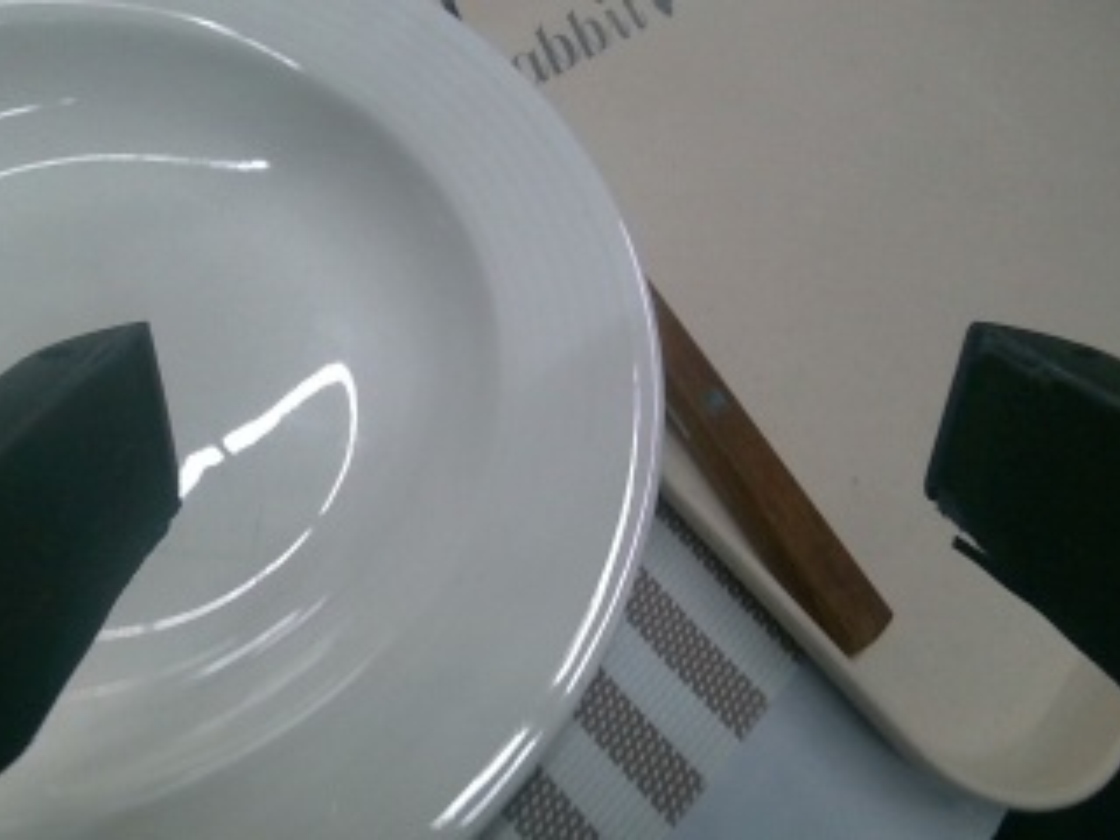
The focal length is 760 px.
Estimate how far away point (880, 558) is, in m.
0.18
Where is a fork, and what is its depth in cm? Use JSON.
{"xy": [768, 502], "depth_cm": 16.6}
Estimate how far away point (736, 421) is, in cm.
17.2
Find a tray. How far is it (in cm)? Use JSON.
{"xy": [852, 211], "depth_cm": 21.8}
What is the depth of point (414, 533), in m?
0.15
